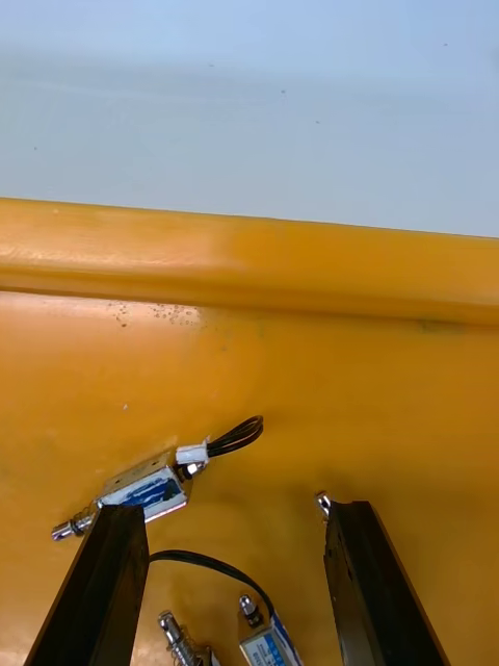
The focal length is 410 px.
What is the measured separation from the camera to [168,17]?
6.17 inches

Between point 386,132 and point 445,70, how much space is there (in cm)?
3.5

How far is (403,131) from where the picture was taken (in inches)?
6.25

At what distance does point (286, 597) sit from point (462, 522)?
7.5 centimetres

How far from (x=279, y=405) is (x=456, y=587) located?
0.10 m

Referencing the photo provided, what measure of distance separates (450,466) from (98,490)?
0.450ft

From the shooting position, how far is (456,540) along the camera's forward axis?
159 millimetres

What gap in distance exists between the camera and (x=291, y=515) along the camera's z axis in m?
0.16

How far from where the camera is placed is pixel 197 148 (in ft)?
0.51

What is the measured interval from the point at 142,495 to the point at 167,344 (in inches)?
2.13

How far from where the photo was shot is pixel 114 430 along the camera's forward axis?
15.5cm

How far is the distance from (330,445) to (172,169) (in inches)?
4.83

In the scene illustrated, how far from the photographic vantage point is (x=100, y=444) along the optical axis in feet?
0.51

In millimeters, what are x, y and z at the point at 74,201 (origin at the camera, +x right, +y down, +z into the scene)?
(-63, -47, 156)

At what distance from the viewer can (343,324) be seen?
0.16 m

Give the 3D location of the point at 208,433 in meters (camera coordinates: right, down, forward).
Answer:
(-0.012, 0.042, 0.156)

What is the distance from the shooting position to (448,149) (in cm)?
15.9

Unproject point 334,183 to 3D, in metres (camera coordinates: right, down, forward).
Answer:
(0.037, -0.054, 0.158)
